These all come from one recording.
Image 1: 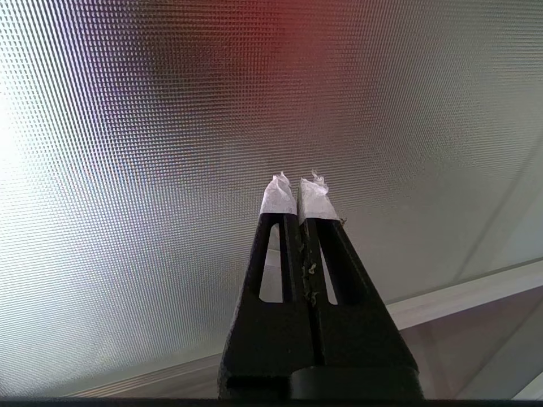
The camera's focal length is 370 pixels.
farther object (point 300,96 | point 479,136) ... point 479,136
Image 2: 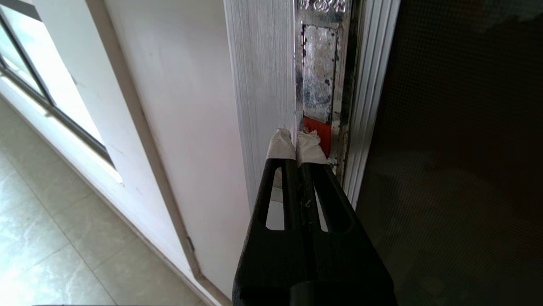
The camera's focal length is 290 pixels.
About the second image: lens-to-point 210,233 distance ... 37.5 inches
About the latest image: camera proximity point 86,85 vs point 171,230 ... point 86,85
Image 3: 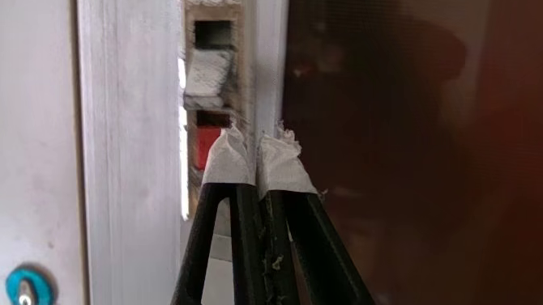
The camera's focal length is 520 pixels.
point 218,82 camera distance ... 7.1 inches
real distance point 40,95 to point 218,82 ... 11.8 inches
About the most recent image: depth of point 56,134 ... 16.8 inches
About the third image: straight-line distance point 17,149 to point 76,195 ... 2.6 inches
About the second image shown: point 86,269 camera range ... 63.4 inches
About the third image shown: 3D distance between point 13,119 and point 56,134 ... 1.7 inches
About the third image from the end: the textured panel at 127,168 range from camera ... 10.3 inches
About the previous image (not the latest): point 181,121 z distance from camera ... 26.7 inches
